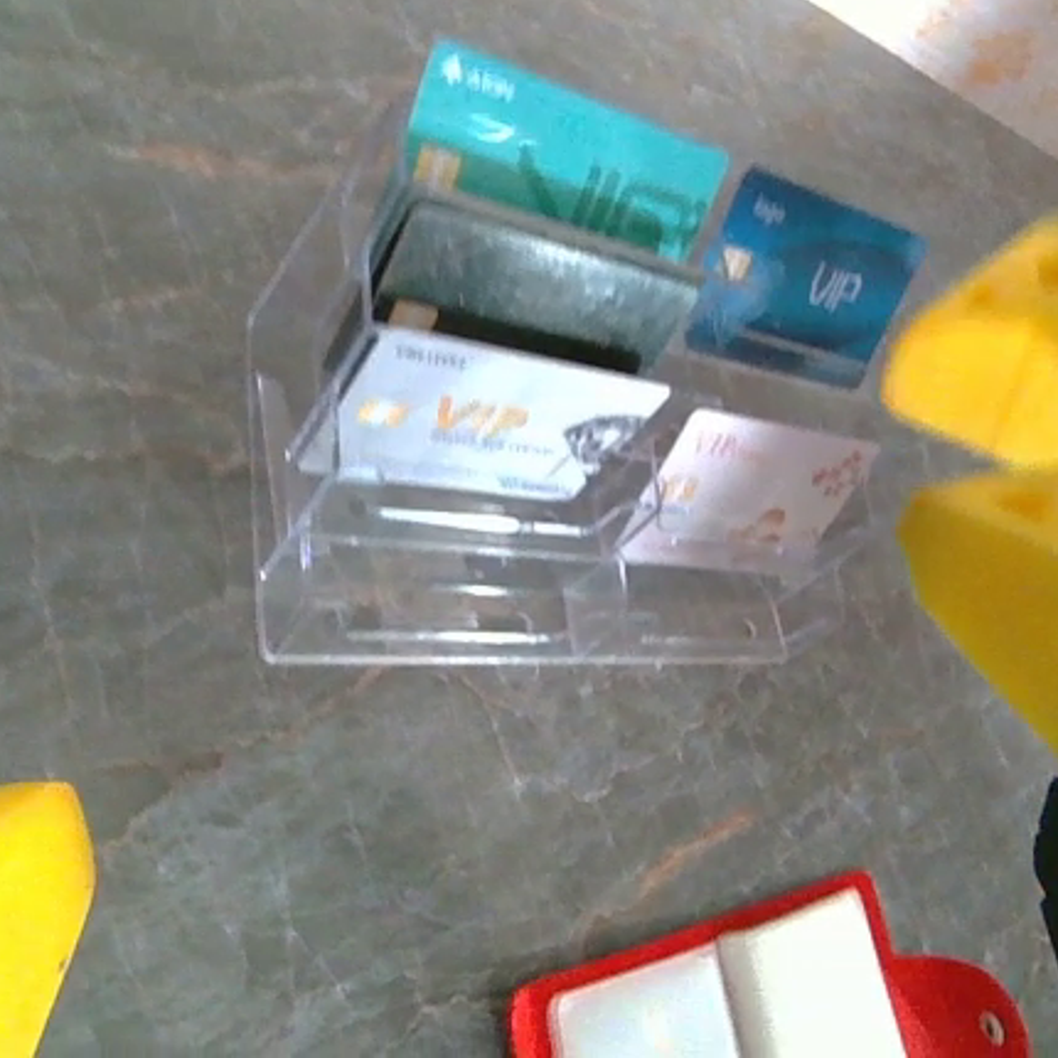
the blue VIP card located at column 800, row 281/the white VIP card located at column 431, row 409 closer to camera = white VIP card
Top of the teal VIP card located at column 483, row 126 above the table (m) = 0.111
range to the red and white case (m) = 0.312
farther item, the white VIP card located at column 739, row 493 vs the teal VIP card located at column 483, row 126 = white VIP card
